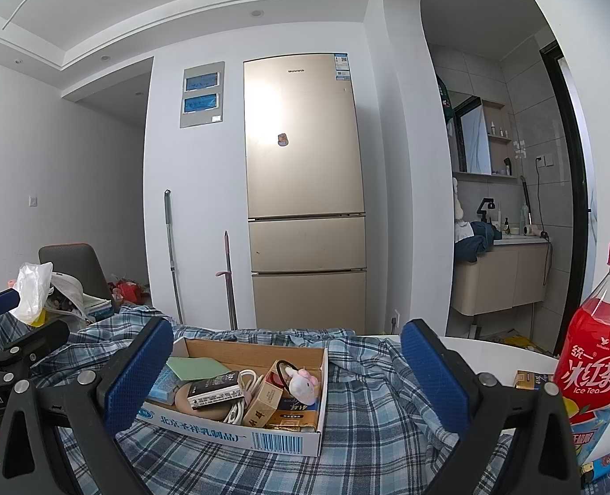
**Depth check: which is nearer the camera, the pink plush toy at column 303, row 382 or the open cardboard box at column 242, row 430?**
the open cardboard box

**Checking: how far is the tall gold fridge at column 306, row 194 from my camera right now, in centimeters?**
117.7 centimeters

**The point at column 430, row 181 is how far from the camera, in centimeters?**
122.1 centimeters

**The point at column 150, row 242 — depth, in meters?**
1.746 meters

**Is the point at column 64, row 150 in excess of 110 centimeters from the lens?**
yes

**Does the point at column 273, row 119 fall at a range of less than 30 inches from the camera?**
no

